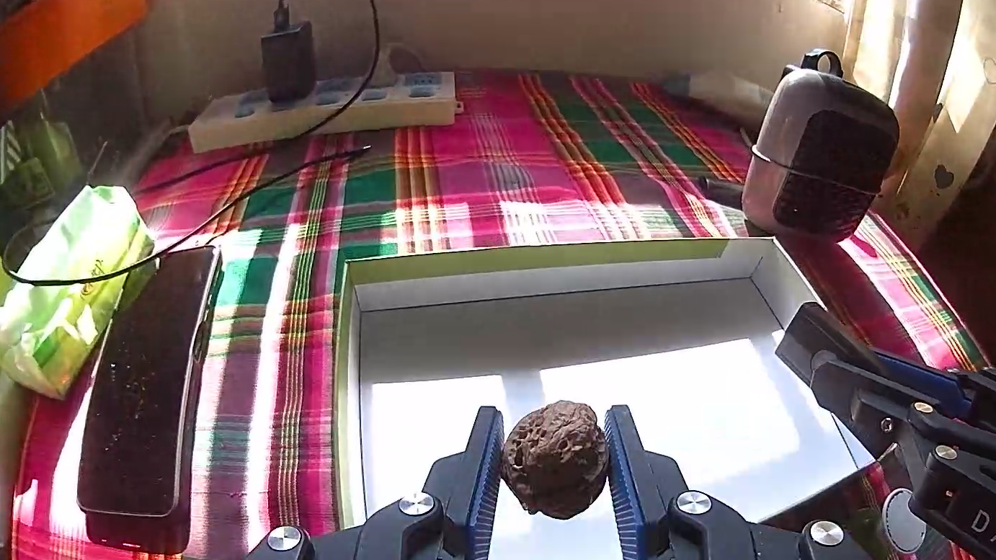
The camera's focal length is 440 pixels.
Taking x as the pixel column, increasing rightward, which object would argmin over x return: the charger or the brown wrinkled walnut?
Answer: the charger
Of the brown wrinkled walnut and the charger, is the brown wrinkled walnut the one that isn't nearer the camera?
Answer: no
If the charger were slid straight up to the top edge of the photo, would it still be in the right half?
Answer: no
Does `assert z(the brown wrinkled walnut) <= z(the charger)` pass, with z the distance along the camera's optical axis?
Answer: yes
